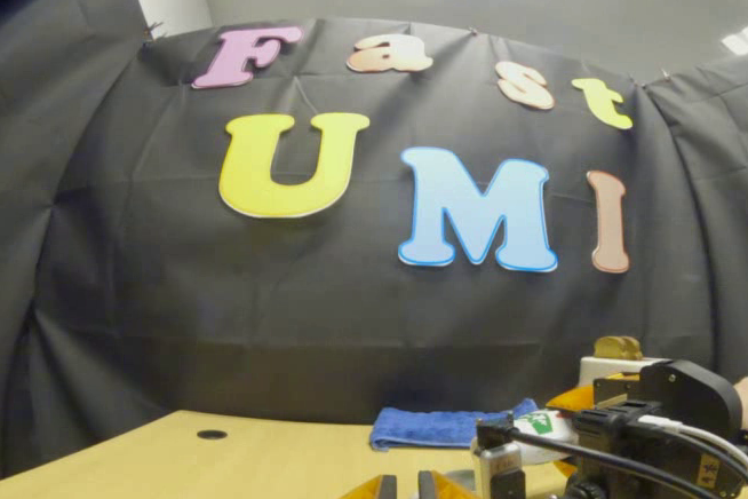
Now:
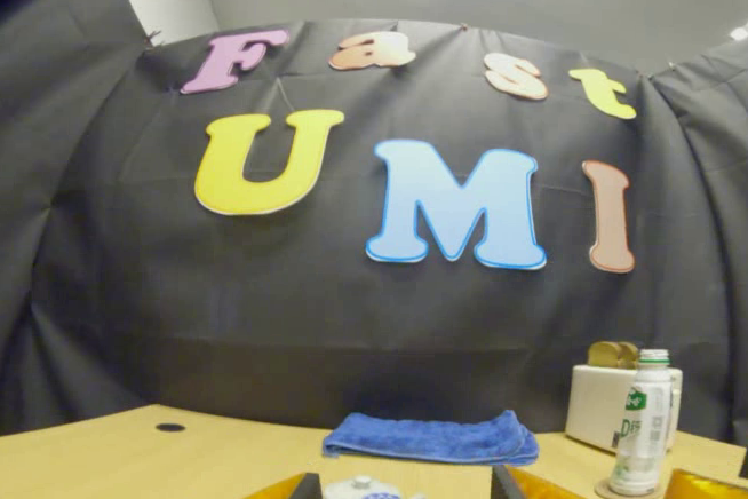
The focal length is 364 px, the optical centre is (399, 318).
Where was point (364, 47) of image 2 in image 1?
[380, 50]
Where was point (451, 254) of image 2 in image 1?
[475, 258]
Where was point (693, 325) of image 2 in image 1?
[680, 320]
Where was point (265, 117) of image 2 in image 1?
[288, 118]
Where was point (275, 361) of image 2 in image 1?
[310, 361]
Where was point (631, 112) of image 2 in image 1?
[628, 122]
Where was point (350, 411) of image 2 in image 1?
[382, 406]
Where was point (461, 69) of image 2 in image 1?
[475, 76]
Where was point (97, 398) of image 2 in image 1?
[117, 408]
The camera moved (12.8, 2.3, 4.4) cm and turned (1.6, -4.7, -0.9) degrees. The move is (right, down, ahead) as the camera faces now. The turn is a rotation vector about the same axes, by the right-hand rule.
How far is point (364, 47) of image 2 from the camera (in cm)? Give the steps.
Match in image 1: (380, 50)
Lens distortion: too large to triangulate
Depth ≈ 80.8 cm
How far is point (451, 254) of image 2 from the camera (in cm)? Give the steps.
Match in image 1: (475, 258)
Lens distortion: too large to triangulate
Depth ≈ 73.8 cm
